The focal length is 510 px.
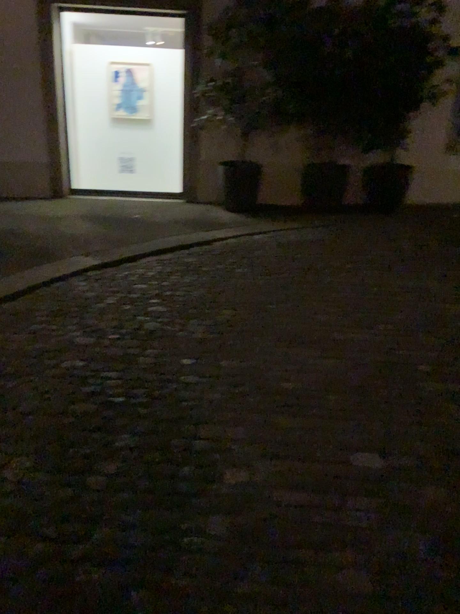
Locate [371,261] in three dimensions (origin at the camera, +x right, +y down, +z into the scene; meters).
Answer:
(1.26, -0.34, 4.50)

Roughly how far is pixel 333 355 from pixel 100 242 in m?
2.89

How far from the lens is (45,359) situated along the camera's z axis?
9.08ft

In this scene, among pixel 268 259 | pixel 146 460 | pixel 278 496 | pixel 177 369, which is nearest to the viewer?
pixel 278 496

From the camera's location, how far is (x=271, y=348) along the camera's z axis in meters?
2.92

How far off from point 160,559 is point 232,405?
88 centimetres

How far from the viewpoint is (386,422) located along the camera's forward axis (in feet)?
7.38

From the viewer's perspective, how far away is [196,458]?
79.8 inches

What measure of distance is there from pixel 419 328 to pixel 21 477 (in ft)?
7.77

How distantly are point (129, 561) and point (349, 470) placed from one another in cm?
87

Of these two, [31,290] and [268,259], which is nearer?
[31,290]

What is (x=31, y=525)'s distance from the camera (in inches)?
67.2

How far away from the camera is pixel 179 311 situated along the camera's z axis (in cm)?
340

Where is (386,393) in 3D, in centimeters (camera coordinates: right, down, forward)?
(76, 45, 247)

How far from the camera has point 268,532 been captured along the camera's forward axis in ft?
5.50

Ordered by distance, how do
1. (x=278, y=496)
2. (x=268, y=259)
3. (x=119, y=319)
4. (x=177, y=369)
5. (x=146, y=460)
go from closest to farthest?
(x=278, y=496) < (x=146, y=460) < (x=177, y=369) < (x=119, y=319) < (x=268, y=259)

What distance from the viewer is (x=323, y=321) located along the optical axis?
326cm

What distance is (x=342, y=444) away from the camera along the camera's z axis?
211 cm

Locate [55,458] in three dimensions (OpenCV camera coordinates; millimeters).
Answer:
(-693, 629, 2029)

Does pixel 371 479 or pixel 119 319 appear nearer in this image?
pixel 371 479

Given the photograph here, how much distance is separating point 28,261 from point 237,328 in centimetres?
211

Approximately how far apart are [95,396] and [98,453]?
44 centimetres

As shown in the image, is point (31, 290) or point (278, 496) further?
point (31, 290)
